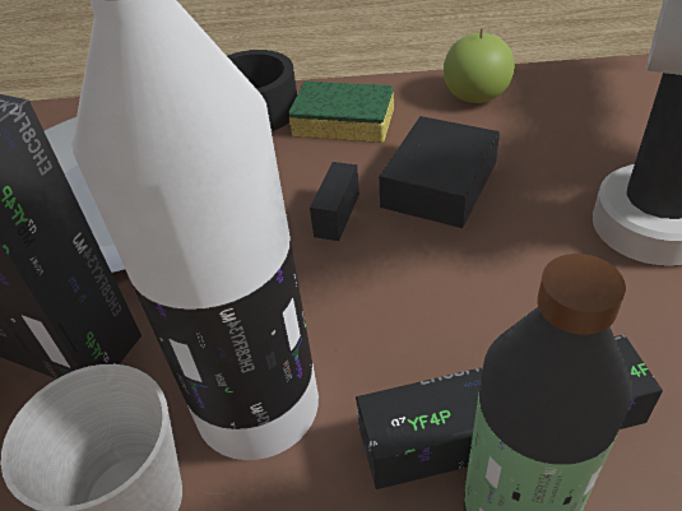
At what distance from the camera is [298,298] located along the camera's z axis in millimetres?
373

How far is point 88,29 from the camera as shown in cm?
254.5

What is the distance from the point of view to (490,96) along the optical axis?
2.227 feet

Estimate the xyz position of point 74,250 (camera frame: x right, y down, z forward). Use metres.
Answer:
(-0.172, -0.003, 0.418)

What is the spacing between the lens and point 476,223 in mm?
572

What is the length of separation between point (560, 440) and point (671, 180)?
0.299 m

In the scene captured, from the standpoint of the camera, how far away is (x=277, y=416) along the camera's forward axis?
39.9cm

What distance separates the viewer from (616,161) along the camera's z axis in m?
0.619

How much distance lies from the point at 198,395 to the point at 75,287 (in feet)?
0.394

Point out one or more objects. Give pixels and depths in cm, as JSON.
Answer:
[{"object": "cup", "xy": [97, 455], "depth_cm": 41.4}, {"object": "bottle", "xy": [547, 413], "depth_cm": 26.4}, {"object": "box", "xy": [439, 171], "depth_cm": 56.7}, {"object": "sponge", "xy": [342, 111], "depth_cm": 66.0}]

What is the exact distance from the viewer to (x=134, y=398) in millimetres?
394

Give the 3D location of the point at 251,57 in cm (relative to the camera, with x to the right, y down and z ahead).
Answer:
(-9.9, -21.9, 72.6)

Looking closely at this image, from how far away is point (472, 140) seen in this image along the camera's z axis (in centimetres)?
59.5
